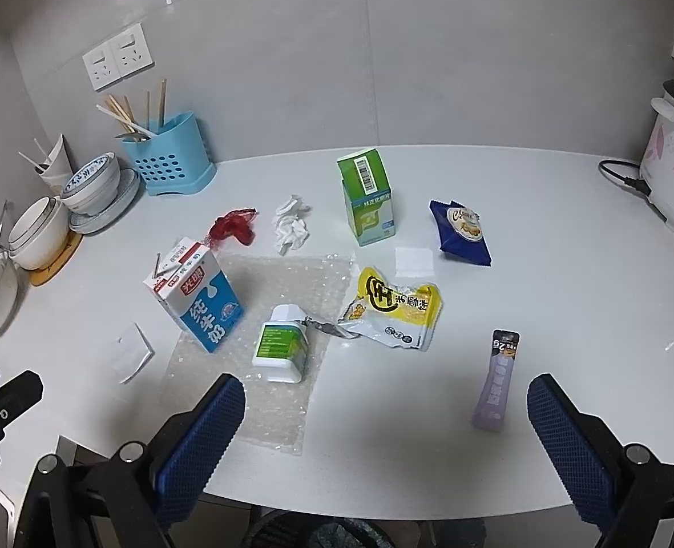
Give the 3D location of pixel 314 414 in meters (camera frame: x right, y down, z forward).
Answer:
(-0.023, 0.130, 0.310)

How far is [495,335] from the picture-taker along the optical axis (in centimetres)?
32.1

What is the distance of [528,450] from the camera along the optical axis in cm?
24.6

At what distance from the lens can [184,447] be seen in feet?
0.24

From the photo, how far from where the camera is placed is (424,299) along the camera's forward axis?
34.7 cm

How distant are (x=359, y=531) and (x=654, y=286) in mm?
590

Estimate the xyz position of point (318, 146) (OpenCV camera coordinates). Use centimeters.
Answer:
(-3.8, -22.6, 60.2)

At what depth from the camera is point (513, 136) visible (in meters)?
0.52

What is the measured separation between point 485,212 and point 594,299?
0.19 metres

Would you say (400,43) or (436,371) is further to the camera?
(400,43)

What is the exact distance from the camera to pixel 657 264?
1.077ft

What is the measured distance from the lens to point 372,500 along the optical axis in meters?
0.25

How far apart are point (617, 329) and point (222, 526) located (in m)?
0.97

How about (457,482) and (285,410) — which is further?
(285,410)

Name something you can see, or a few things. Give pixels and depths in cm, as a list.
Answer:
- purple sachet (496, 379): 29.1 cm
- blue wrapper (461, 233): 37.0 cm
- bubble wrap sheet (290, 275): 42.2 cm
- white pill bottle (281, 345): 30.9 cm
- milk carton (197, 294): 31.7 cm
- green box (370, 198): 38.4 cm

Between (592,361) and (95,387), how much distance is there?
23.25 inches

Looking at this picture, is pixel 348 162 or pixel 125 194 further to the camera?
pixel 125 194

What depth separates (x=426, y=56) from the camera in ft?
1.45
